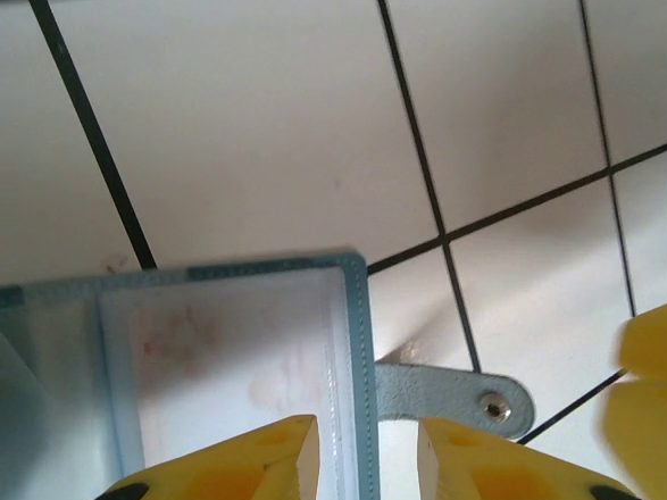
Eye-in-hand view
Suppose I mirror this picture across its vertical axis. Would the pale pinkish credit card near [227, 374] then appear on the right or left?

right

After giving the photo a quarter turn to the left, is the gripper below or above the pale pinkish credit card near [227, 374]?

above

